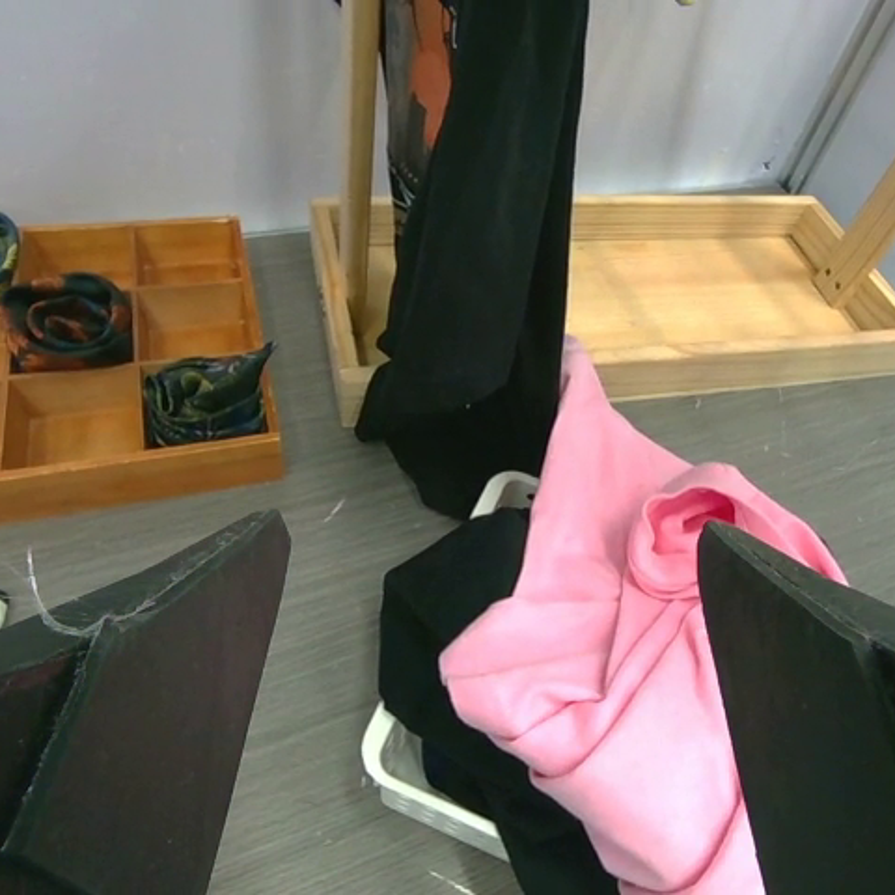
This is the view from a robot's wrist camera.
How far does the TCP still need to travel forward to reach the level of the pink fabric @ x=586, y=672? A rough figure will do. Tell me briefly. Approximately 0.04 meters.
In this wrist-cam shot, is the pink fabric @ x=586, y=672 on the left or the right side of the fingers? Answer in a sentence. I'd say right.
